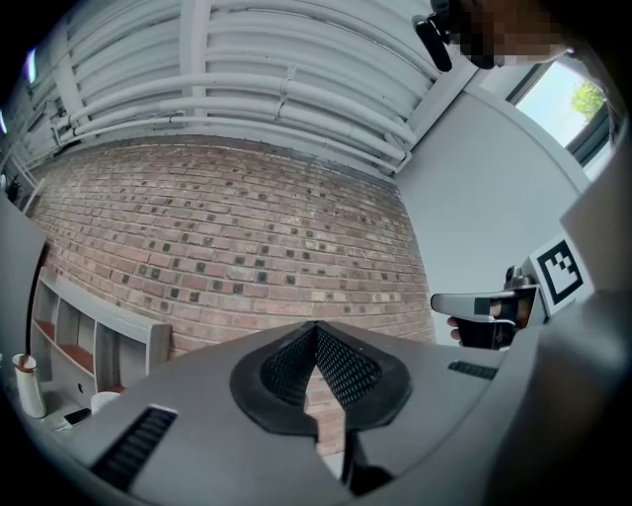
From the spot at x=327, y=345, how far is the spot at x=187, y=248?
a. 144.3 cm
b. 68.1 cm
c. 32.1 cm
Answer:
b. 68.1 cm
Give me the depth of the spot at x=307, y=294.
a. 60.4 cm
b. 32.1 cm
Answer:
a. 60.4 cm
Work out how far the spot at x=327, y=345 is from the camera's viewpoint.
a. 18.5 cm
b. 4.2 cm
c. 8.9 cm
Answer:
c. 8.9 cm
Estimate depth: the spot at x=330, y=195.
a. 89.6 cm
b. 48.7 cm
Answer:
a. 89.6 cm
